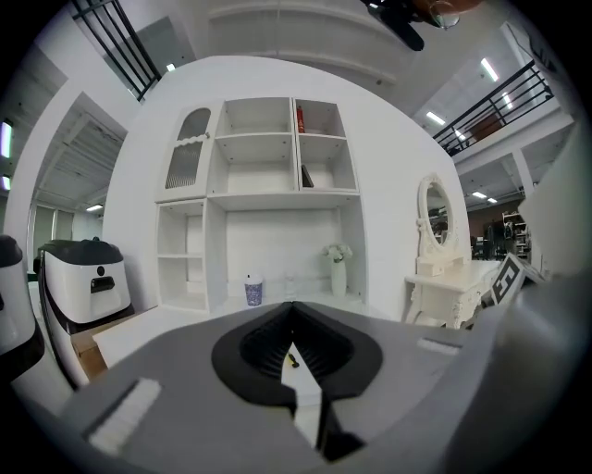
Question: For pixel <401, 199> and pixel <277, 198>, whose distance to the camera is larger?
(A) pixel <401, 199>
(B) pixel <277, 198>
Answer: A

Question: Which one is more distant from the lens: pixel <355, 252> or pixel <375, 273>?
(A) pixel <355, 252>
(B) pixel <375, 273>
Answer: B

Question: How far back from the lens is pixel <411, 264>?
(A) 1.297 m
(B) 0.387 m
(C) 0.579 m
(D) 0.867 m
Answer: D

